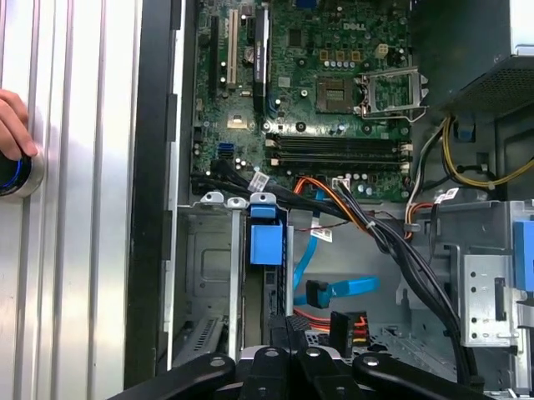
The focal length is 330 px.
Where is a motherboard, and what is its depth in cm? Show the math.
Pixel: (294, 87)
Endpoints: (196, 92), (413, 102)
Span in pixels = sqrt((413 - 196)^2 + (102 - 92)^2) = 217 px
Physical span ≈ 24.3 cm
Depth = focal length * physical span / span in pixels = 330 * 24.3 / 217 = 37.0 cm
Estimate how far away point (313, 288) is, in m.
0.184
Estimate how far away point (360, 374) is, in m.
0.103
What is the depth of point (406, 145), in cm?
35.4
